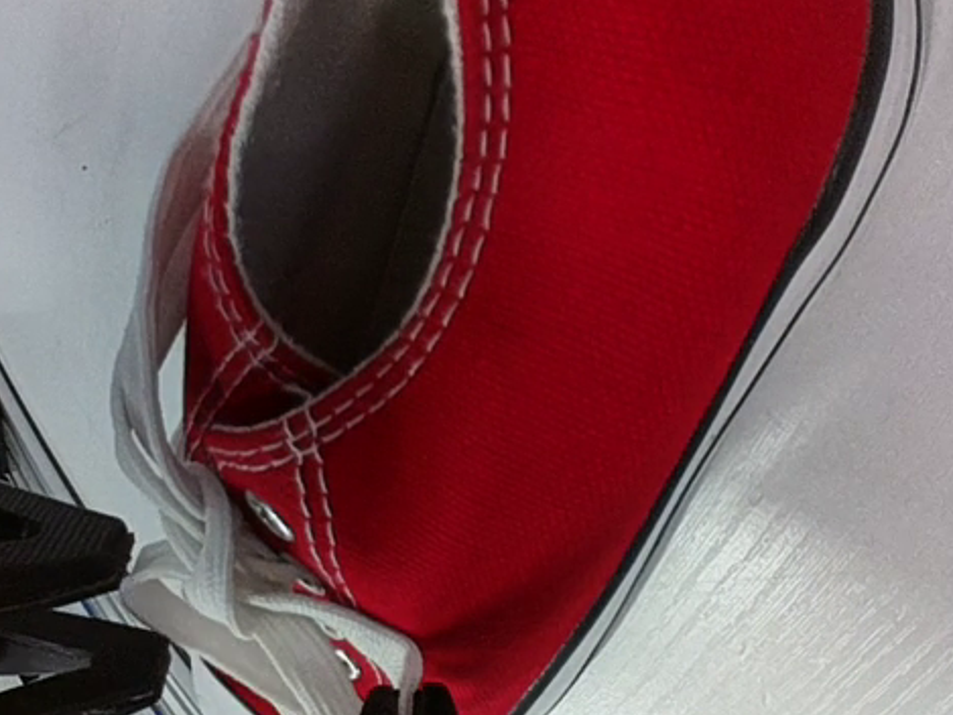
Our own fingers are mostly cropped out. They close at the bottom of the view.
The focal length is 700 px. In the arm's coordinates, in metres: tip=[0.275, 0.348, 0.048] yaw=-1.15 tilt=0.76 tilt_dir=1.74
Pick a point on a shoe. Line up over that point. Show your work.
Shoe: pixel (545, 141)
Spot straight below the gripper: (453, 684)
Error right in the picture ~ 0.015 m
Error up in the picture ~ 0.078 m
Picture right, in the arm's axes = (cos(yaw), sin(yaw)) = (cos(-1.15), sin(-1.15)) = (0.408, -0.913)
Picture up, in the arm's axes = (-sin(yaw), cos(yaw)) = (0.913, 0.408)
Move = error right * picture right + error up * picture up = 0.015 * (0.408, -0.913) + 0.078 * (0.913, 0.408) = (0.077, 0.018) m
Goal = tip + move = (0.275, 0.348) + (0.077, 0.018) = (0.352, 0.366) m
Distance to move = sqrt(0.077**2 + 0.018**2) = 0.079 m
Already lined up (within 0.02 m)? 0.079 >= 0.02, so no
